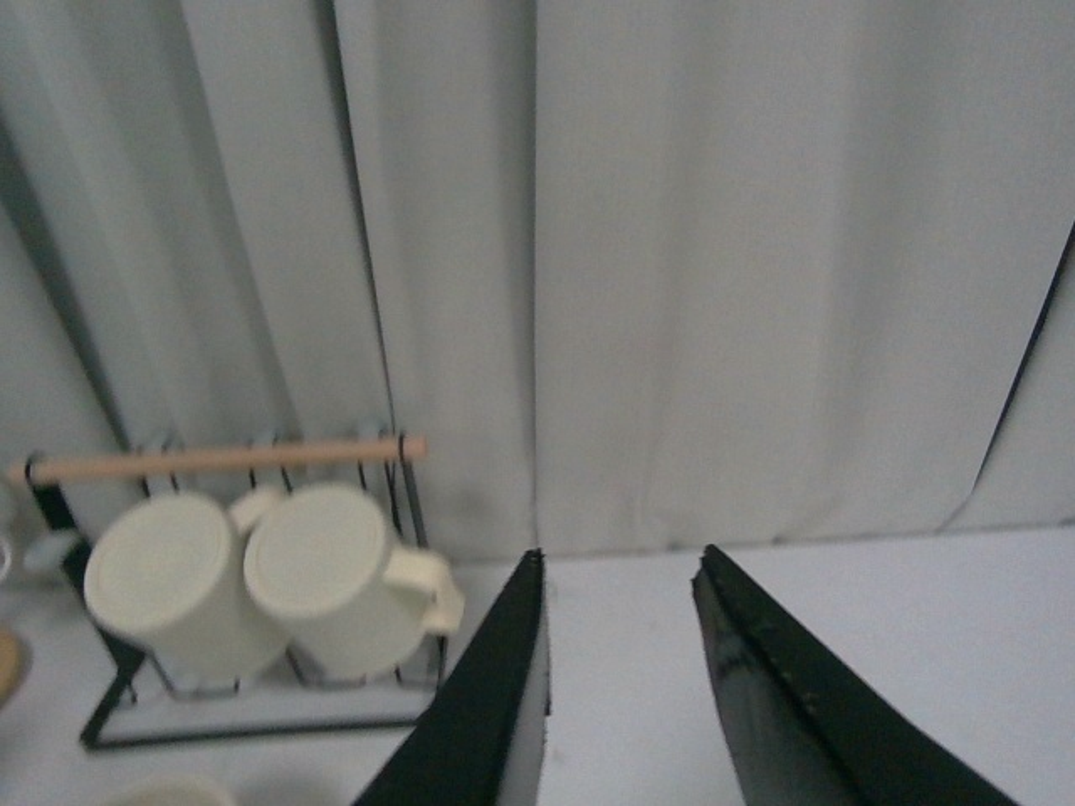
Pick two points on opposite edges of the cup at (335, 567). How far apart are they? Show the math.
Physical span ≈ 11.5 cm
Edge pixels: (275, 507), (415, 647)
Span in pixels = √((415 - 275)² + (647 - 507)²) = 198 px
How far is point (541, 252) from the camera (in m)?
0.384
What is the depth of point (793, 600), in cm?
50.5
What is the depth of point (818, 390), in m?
0.456
